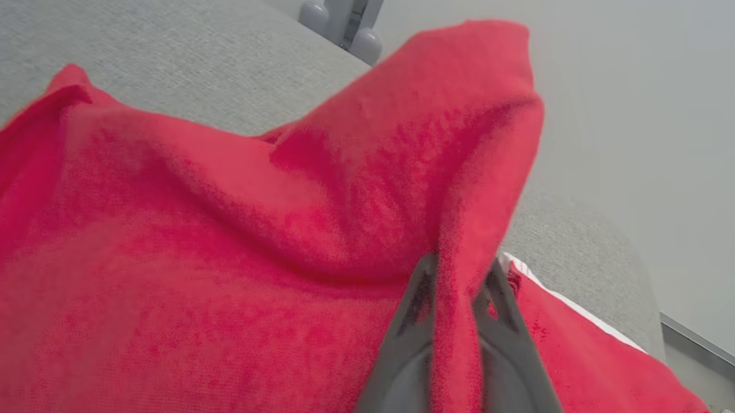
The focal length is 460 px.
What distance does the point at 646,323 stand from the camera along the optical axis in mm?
308

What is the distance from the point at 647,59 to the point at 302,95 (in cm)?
44.1

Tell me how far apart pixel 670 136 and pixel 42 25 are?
629 millimetres

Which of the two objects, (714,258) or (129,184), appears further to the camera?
(714,258)

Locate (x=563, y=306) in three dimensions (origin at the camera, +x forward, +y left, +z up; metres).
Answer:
(0.233, -0.105, -0.054)

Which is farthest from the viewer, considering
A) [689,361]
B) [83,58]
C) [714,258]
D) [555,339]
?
[689,361]

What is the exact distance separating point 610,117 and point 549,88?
0.299ft

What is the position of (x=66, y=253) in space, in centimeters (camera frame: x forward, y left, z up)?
(14.1, 8.2, -1.3)

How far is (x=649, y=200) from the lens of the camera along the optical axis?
619mm

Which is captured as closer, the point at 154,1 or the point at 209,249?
the point at 209,249

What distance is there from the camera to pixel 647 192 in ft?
2.004

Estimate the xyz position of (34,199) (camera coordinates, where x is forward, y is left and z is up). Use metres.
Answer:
(0.157, 0.100, 0.002)

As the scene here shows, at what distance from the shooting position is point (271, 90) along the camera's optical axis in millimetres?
295

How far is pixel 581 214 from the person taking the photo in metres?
0.359

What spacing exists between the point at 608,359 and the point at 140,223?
21.6 centimetres

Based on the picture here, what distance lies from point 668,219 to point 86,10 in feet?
2.296

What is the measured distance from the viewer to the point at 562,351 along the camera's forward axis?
0.199m

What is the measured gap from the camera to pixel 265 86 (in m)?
0.296

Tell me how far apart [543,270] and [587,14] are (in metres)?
0.379

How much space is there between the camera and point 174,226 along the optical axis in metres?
0.137

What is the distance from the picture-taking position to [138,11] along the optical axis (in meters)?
0.296

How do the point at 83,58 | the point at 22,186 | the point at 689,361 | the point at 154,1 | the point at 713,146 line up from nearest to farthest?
the point at 22,186, the point at 83,58, the point at 154,1, the point at 713,146, the point at 689,361

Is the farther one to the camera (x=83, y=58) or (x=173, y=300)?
(x=83, y=58)
